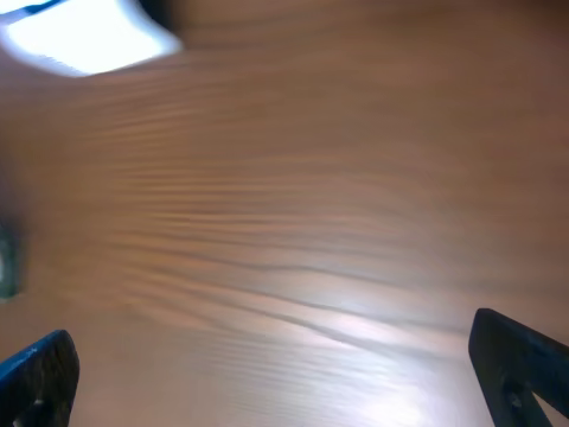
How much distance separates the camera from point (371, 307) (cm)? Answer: 24.2 centimeters
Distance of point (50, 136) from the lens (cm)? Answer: 31.8 centimeters
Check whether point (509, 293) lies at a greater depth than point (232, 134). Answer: no
